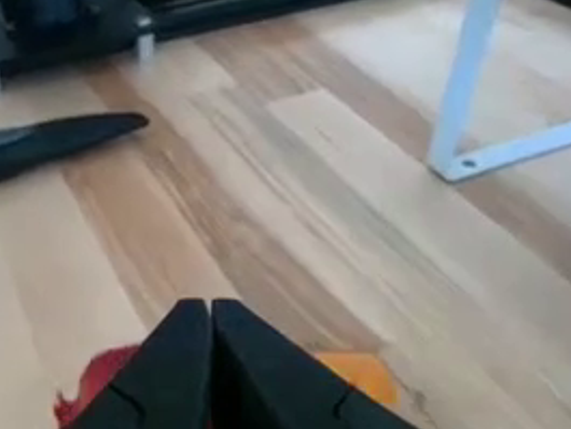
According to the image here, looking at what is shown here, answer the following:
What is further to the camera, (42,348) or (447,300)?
(447,300)

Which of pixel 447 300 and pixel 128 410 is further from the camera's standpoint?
pixel 447 300

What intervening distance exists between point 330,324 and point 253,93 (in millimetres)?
190

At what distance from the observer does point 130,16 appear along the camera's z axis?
0.455m

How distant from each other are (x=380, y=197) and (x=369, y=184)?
1.1 centimetres

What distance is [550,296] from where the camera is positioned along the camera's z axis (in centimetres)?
31.8

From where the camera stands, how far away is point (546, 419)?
269mm

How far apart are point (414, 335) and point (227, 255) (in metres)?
0.086

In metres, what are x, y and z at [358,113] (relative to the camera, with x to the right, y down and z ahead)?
(0.040, -0.059, 0.426)

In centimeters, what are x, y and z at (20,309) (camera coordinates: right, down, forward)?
(-11.2, 4.0, 28.1)

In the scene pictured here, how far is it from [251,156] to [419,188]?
87 millimetres

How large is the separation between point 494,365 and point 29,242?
0.666 feet

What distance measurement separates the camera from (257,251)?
1.063 feet

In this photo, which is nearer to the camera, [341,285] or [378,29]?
[341,285]

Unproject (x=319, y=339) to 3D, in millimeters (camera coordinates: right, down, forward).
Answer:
(12, 49, 286)

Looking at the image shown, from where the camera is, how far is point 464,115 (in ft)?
1.174

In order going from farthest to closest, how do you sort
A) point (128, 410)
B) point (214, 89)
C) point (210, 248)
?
1. point (214, 89)
2. point (210, 248)
3. point (128, 410)

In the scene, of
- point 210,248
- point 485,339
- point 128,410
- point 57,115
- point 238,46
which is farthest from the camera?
point 238,46

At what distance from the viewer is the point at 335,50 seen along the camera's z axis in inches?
19.22

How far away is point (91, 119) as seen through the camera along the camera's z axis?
376mm

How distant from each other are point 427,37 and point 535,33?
0.076 metres

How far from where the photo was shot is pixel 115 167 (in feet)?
1.201

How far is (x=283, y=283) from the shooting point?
0.309 meters
